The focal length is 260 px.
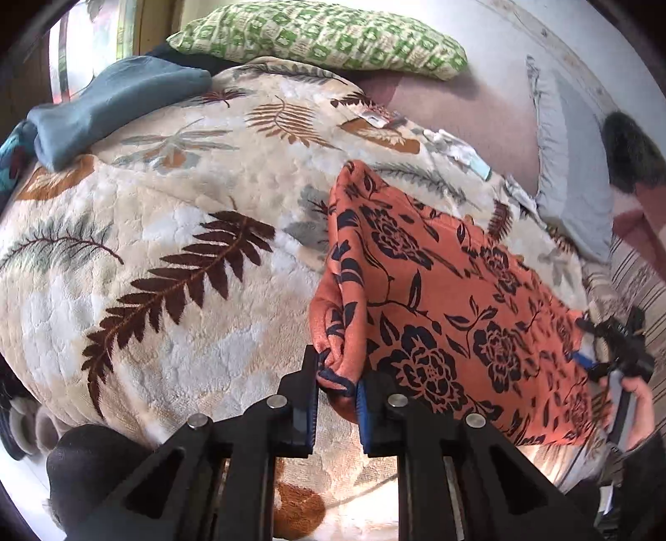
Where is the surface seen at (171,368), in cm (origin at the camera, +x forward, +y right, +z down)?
(13.5, -10.6, 6.3)

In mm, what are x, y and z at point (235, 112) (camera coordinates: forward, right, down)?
(330, -154, -254)

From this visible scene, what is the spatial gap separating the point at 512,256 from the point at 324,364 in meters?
0.34

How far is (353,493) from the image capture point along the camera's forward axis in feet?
0.42

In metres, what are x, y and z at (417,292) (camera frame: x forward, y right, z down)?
(0.193, 0.066, 0.017)

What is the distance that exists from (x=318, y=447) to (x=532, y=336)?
266 millimetres

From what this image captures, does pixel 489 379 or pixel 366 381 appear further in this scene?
pixel 489 379

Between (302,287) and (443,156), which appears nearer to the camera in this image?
(302,287)

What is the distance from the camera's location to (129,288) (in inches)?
5.80

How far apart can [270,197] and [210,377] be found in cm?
17.9

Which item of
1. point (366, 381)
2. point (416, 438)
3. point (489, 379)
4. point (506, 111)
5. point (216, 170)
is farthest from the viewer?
point (506, 111)

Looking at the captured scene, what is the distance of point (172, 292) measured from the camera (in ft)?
0.53

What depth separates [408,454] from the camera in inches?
2.07

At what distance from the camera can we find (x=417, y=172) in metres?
0.39

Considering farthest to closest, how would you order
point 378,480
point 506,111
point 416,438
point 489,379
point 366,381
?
point 506,111, point 489,379, point 378,480, point 366,381, point 416,438

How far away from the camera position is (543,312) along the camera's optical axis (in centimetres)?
26.5

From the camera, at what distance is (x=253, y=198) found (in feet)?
0.79

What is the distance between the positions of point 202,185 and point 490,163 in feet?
2.07

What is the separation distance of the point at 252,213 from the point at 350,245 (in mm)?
112

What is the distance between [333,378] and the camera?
10.0 cm

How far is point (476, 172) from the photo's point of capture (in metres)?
0.49

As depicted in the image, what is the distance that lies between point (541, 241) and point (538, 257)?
89 millimetres

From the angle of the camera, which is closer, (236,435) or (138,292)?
(236,435)
